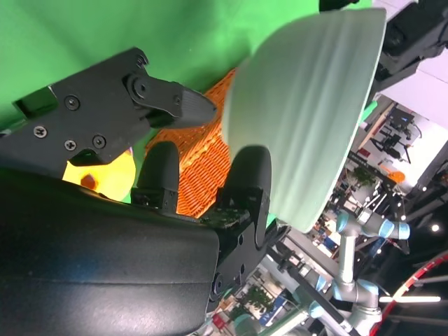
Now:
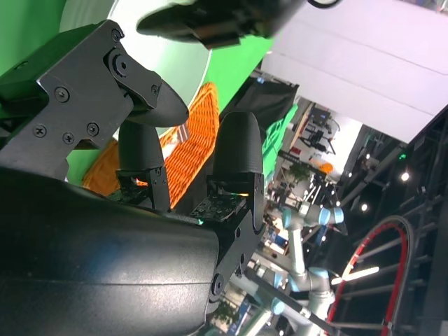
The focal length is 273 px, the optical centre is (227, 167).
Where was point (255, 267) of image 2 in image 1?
[299, 265]
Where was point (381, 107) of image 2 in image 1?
out of view
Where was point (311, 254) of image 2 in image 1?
[362, 264]
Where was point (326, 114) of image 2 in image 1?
[409, 117]
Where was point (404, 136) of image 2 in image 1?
out of view
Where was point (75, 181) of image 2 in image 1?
[140, 148]
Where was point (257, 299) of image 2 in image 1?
[296, 298]
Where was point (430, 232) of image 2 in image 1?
out of view
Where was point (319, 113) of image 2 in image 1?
[400, 115]
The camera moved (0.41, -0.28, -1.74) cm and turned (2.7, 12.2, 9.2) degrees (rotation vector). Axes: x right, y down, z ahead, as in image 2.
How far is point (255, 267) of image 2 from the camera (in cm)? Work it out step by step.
In image 1: (299, 265)
Lens distortion: small
Without the rotation = (299, 265) rotated by (-2.7, -12.2, -9.2) degrees = (255, 268)
Disparity in y = 268 - 267 = 1 px, too small to triangulate
Depth by eye ~ 154.2 cm
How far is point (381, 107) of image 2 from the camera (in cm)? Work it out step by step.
In image 1: out of view, so can't triangulate
Depth by eye ~ 259.0 cm
